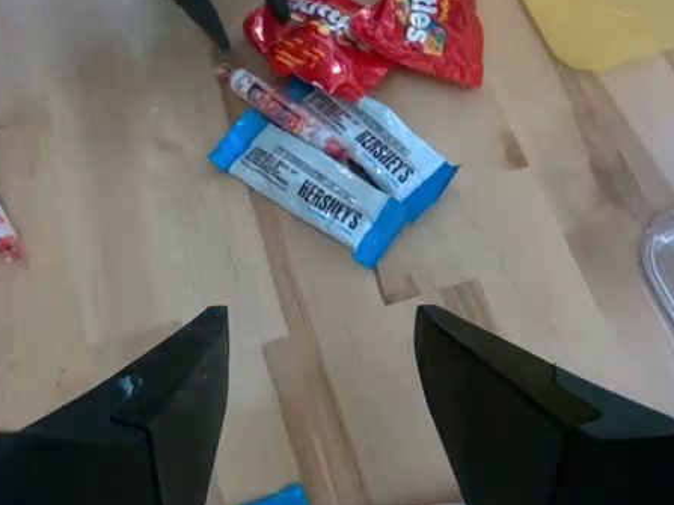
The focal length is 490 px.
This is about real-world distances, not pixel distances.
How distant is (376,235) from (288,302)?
4.8 cm

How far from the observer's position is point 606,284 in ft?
0.74

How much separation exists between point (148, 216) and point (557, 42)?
0.711 feet

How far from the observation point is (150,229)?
0.728 feet

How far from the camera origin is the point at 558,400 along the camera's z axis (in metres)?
0.07

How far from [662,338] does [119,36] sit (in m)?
0.30

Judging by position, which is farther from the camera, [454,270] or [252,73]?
[252,73]

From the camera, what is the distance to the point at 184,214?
225 millimetres

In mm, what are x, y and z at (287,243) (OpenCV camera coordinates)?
(-23, -4, 223)

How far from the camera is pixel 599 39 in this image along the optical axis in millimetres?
230

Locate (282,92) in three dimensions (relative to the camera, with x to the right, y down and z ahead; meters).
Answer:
(-0.027, -0.077, 0.234)

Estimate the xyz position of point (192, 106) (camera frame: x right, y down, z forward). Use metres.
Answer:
(-0.073, -0.074, 0.241)

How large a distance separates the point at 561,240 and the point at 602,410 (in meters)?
0.18

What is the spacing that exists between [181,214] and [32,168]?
81 millimetres

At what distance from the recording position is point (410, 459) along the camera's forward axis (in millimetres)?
200

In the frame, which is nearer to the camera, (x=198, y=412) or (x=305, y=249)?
(x=198, y=412)

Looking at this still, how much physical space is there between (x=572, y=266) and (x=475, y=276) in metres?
0.04

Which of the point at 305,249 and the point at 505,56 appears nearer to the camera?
the point at 305,249

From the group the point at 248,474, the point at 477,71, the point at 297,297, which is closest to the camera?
the point at 248,474

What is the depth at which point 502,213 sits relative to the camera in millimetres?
233

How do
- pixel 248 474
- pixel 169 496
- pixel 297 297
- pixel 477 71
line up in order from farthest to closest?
1. pixel 477 71
2. pixel 297 297
3. pixel 248 474
4. pixel 169 496

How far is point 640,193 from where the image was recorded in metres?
0.24

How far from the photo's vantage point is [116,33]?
0.25m
